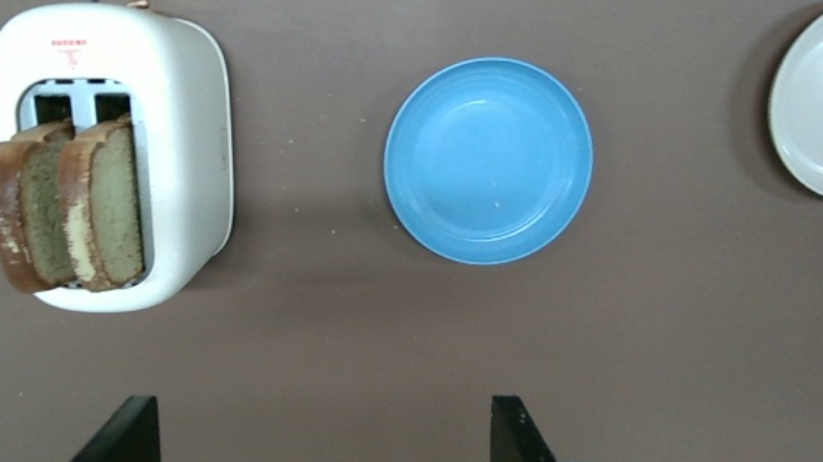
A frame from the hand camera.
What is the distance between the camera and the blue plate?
About 55.0 cm
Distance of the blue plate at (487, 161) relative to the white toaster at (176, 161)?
About 29.5 cm
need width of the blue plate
About 20.0 cm
